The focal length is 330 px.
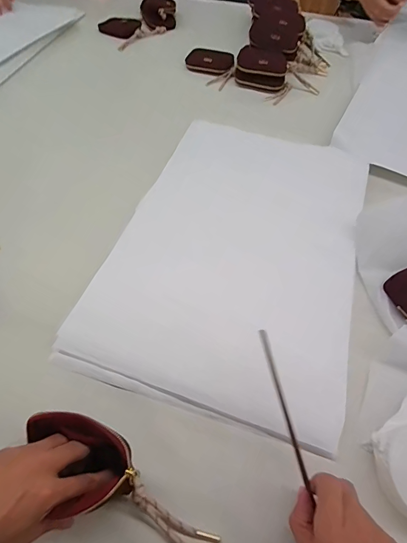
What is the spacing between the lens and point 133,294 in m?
0.51

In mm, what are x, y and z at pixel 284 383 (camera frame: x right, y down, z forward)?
(107, 148, 445)

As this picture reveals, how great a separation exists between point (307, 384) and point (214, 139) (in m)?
0.49

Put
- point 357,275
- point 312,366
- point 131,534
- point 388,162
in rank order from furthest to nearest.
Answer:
point 388,162 > point 357,275 > point 312,366 > point 131,534

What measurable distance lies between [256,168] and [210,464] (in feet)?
1.78

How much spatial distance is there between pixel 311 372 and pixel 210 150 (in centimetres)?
45.7

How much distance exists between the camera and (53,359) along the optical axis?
1.417 ft

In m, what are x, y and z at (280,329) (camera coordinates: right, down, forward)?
(0.113, 0.086, 0.491)

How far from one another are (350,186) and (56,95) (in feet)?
2.46

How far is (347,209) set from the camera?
2.126 ft

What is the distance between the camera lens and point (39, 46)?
34.04 inches

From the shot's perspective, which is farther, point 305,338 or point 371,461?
point 305,338

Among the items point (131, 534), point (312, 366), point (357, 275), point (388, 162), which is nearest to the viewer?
point (131, 534)

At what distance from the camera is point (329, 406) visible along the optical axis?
40.5cm

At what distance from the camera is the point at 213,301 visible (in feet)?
1.74

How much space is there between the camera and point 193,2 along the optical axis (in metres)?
1.01

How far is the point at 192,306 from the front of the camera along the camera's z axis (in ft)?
1.73

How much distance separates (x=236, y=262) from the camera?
1.814 ft

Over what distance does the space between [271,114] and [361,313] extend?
506 mm

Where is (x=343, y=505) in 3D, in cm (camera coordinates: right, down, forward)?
(11.8, 19.6, 28.2)

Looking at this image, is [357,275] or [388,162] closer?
[357,275]

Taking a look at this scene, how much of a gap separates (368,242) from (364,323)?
0.13 metres

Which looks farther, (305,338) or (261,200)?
(261,200)
